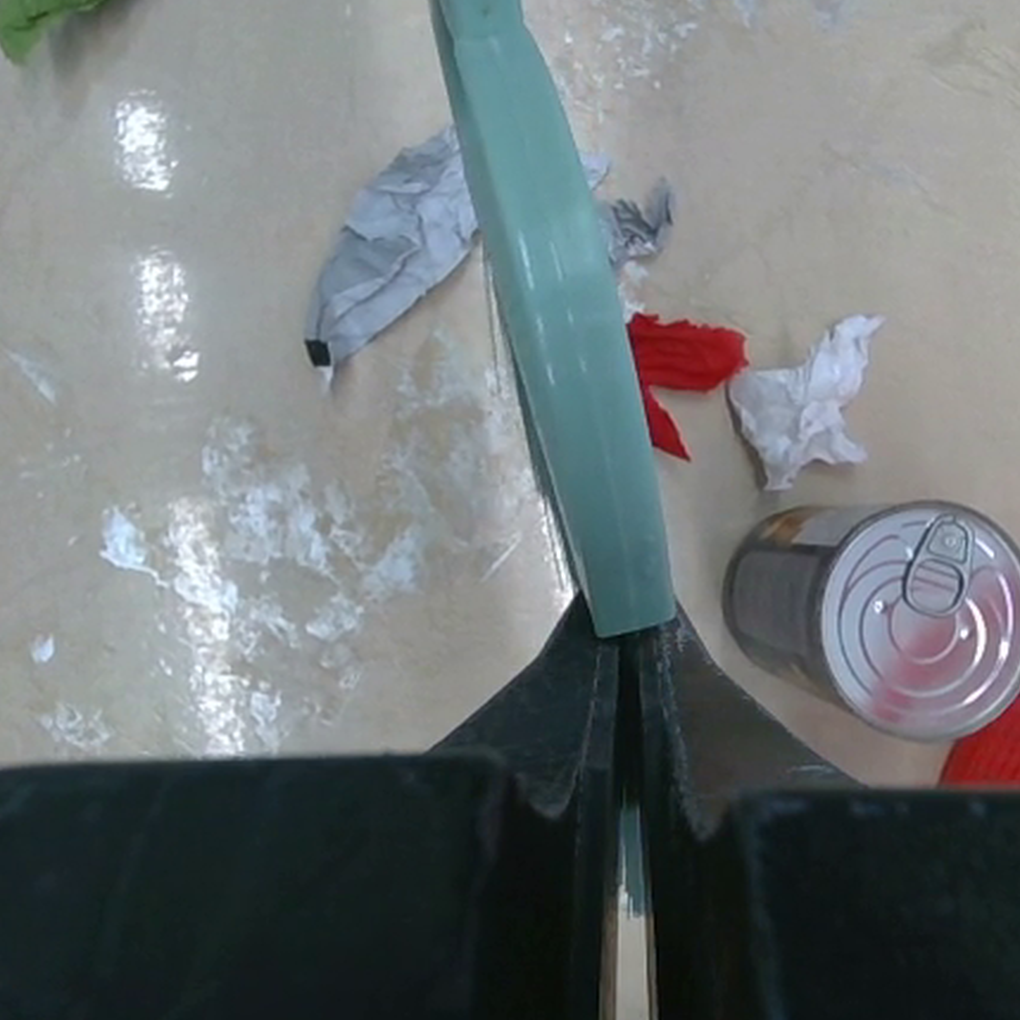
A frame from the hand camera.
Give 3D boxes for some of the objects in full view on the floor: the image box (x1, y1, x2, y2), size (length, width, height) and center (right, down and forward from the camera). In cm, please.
- white crumpled paper: [728, 316, 884, 490], [7.6, 5.4, 3.3], [12.9, -4.4, 36.8] cm

